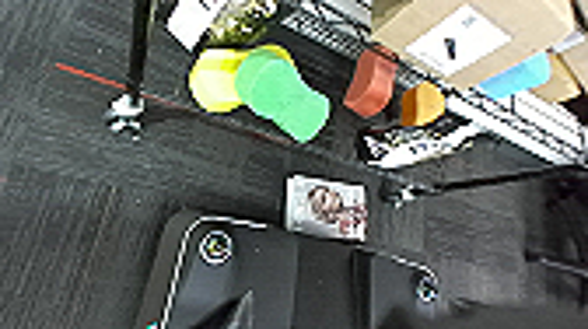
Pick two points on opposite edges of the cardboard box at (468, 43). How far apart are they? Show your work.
True size ≈ 18.6 cm
Opposite edges: (379, 43), (554, 43)
Apparent size = 554 - 379 = 175 px
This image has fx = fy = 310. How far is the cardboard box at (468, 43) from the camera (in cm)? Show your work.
Distance = focal length × true size / apparent size = 310 × 18.6 / 175 = 32.9 cm
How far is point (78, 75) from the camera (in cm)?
74.4
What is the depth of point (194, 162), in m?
0.84
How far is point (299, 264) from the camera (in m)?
0.68
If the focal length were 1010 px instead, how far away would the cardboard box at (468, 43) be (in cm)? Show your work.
Distance = focal length × true size / apparent size = 1010 × 18.6 / 175 = 107.3 cm
